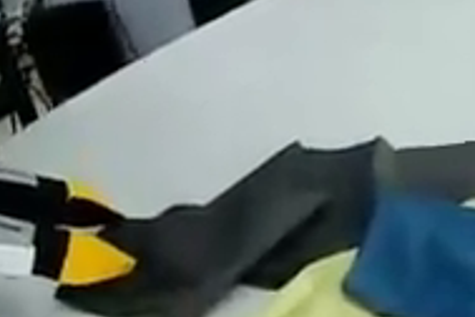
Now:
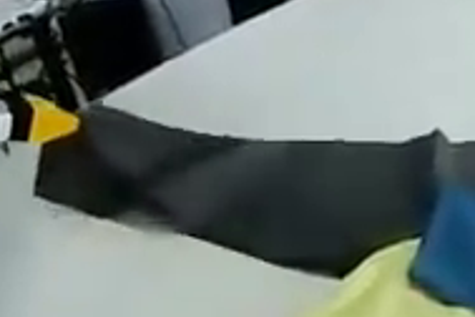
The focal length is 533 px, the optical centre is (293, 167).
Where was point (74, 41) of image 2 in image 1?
[36, 46]
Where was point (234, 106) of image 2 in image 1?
[182, 115]
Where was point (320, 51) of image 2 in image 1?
[270, 57]
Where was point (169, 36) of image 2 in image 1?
[131, 40]
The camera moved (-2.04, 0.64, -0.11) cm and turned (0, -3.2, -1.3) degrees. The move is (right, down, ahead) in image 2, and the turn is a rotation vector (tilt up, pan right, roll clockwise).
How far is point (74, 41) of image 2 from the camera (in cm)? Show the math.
Same point in image 1: (36, 46)
Lens distortion: too large to triangulate
Depth ≈ 269.8 cm
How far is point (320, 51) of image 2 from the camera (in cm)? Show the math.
Same point in image 1: (270, 57)
Lens distortion: small
Corrected for the turn = (270, 57) rotated by (0, 3.2, 1.3) degrees = (302, 57)
Parallax in x = 302 - 320 = -18 px
Pixels from centre = 302 - 293 = 9 px
Depth = (focal length · move right - pixels from centre · move ahead) / parallax = (533 · (-2.04) - 9 · (-0.11)) / (-18) = (-1087.32 - (-0.99)) / (-18) = -1086.33 / (-18) = 60.4 cm
